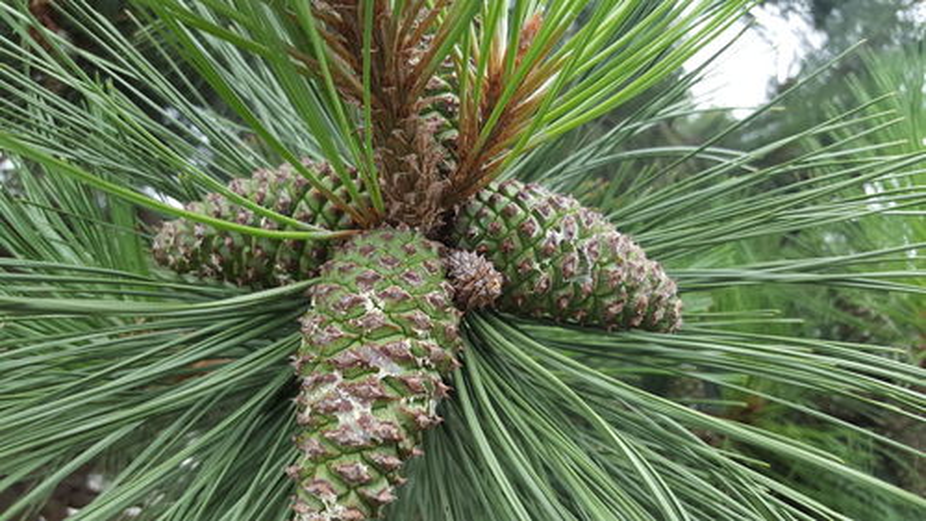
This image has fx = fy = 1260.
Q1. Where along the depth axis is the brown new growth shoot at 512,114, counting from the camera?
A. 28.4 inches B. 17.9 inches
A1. B.

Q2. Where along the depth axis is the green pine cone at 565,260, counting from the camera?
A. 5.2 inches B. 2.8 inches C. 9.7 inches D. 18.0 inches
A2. D.

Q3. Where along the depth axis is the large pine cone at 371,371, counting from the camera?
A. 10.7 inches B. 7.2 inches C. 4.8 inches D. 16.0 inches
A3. D.

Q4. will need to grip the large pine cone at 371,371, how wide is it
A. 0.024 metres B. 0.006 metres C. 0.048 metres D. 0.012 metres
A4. C.

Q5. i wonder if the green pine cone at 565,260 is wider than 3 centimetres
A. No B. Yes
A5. B.

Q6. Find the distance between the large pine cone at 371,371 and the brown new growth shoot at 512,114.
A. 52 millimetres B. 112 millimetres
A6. B.

